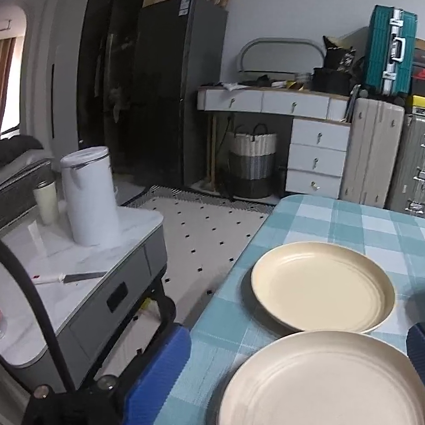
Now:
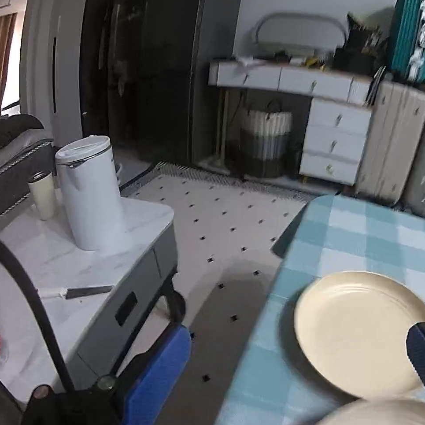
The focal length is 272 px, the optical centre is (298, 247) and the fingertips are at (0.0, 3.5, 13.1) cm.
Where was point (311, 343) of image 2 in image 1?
[268, 295]
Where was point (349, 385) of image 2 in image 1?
[304, 326]
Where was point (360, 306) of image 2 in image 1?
[315, 269]
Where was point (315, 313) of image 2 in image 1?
[272, 273]
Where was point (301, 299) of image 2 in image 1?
[259, 262]
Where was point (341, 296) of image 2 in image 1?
[298, 260]
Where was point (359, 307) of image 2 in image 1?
[314, 270]
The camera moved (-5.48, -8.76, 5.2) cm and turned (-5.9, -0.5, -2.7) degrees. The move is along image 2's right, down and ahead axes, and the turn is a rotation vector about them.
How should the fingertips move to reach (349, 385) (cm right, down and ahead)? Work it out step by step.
Match in image 1: (304, 326)
Lens distortion: too large to triangulate
Depth ~ 26.3 cm
Right of the camera ~ 5.5 cm
Down from the camera ~ 15.0 cm
Offset = (right, down, depth) - fingertips = (5.5, 15.0, 26.3) - (0.0, 3.5, 13.1) = (5.5, 11.5, 13.2) cm
Would the fingertips close on that exact spot? no
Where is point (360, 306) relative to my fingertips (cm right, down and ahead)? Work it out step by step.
Match in image 1: (315, 269)
Lens distortion: small
Without the rotation = (315, 269) rotated by (5.9, 0.5, 2.7) degrees = (317, 242)
Parallax in y = 242 - 306 = -64 px
Pixels from centre = 242 - 247 = -5 px
Depth = (focal length * move down - pixels from centre * move ahead) / parallax = (272 * (-8.76) - (-5) * 5.2) / (-64) = (-2382.72 - (-26)) / (-64) = -2356.72 / (-64) = 36.8 cm
Right of the camera ~ 8.6 cm
Down from the camera ~ 8.3 cm
Offset = (right, down, depth) - fingertips = (8.6, 8.3, 36.8) - (0.0, 3.5, 13.1) = (8.6, 4.8, 23.7) cm
Would the fingertips close on that exact spot? no
